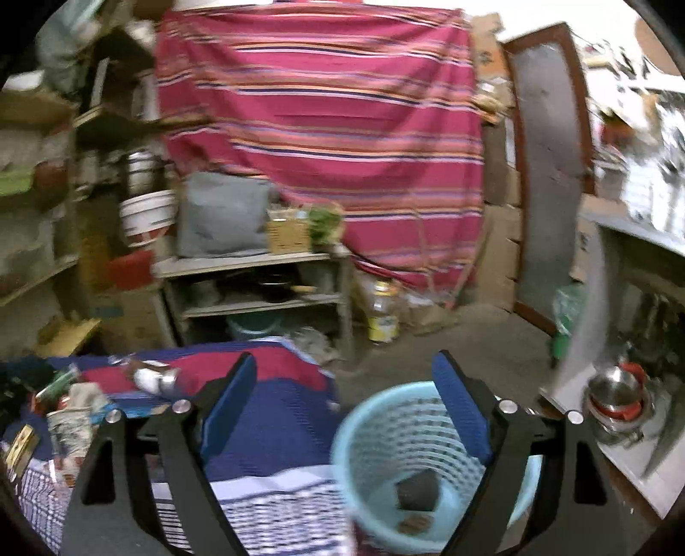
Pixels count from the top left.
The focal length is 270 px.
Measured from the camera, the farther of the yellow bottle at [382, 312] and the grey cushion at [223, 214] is the yellow bottle.
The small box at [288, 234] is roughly 16.6 cm across.
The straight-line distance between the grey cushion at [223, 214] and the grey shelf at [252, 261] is 23.5 cm.
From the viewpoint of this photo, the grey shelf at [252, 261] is 94.2 cm away.
